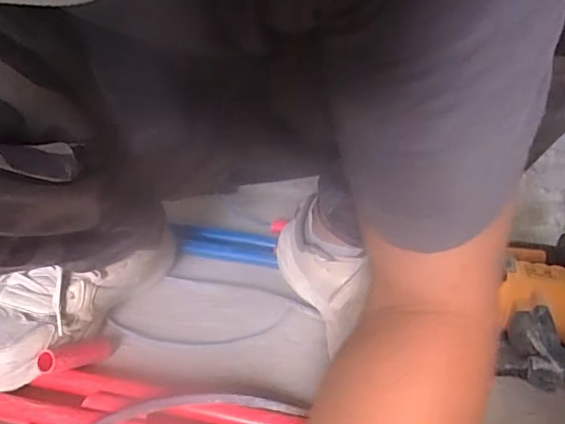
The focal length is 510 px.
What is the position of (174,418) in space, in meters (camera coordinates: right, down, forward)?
(-0.089, 0.169, 0.414)

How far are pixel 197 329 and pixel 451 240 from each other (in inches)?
14.29

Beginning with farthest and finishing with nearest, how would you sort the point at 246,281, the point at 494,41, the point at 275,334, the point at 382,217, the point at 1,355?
1. the point at 246,281
2. the point at 275,334
3. the point at 1,355
4. the point at 382,217
5. the point at 494,41

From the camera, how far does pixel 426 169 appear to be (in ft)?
0.78

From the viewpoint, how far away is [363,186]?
25.0cm

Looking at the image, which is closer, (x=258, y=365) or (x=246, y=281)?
(x=258, y=365)

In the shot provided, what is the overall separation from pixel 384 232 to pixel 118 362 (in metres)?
0.33

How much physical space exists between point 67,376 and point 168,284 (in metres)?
0.19

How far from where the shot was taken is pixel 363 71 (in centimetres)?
23.8

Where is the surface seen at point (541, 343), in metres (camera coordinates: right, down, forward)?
(0.243, 0.123, 0.485)

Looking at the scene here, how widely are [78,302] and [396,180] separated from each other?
13.51 inches

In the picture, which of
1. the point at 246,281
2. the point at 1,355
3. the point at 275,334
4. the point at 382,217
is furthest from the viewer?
the point at 246,281

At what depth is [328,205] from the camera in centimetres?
43.7

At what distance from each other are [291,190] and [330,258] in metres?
0.41

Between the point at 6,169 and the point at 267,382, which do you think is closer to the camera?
the point at 6,169

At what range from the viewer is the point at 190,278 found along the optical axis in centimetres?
63.1

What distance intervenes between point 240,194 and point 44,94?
2.182ft

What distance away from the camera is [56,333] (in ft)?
1.47

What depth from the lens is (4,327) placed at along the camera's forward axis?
0.43 m

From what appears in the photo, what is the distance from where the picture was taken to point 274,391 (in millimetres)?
479

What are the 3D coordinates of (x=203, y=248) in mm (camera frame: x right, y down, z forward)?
(-105, 48, 674)

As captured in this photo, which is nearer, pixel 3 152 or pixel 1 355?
pixel 3 152

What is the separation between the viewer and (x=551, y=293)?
55.3 centimetres
